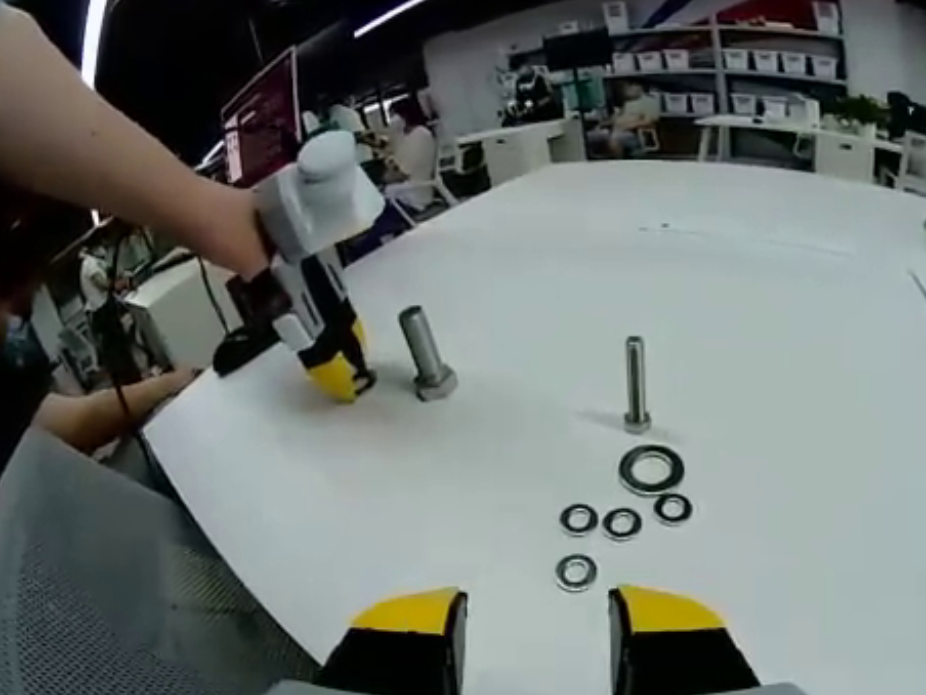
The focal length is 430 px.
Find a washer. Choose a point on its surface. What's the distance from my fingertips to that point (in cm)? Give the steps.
Where the fingertips would meet: pixel (555, 582), depth ≈ 12.8 cm
Washer: pixel (642, 452), depth ≈ 24.1 cm
Ahead = object depth - fingertip depth = 24.1 - 12.8 = 11.3 cm
Right of the fingertips ≈ 5.9 cm
Down from the fingertips ≈ -2.9 cm
Total distance = sqrt(ahead^2 + right^2 + down^2) = sqrt(11.3^2 + 5.9^2 + (-2.9)^2) = 13.1 cm
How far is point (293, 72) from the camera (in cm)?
50.1
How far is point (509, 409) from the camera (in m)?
0.296
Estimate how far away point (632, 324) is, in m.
0.348
